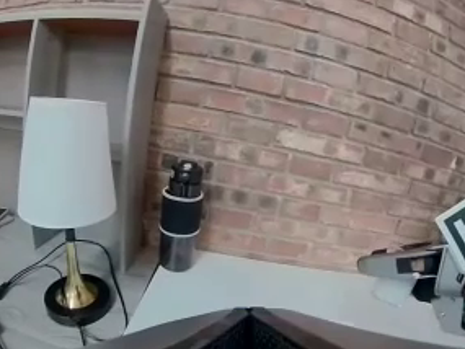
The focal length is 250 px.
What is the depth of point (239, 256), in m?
0.682
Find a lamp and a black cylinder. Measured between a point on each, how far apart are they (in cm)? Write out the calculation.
Lamp: pixel (66, 188), depth ≈ 29.3 cm
Black cylinder: pixel (181, 196), depth ≈ 50.2 cm
Difference across the image ≈ 11.2 cm
Depth difference = 50.2 - 29.3 = 20.9 cm
Straight-line distance = √(difference across the image² + depth difference²) = √(11.2² + 20.9²) = 23.7 cm
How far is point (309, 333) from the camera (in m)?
0.084
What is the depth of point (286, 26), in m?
0.512
